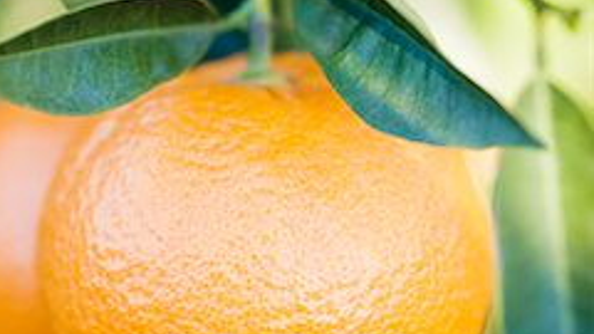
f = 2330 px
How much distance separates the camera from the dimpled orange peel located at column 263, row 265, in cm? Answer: 39.3
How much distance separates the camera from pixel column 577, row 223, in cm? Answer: 43.5
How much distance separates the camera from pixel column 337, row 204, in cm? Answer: 39.6
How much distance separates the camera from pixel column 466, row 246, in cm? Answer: 41.5
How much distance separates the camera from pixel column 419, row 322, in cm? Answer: 40.4
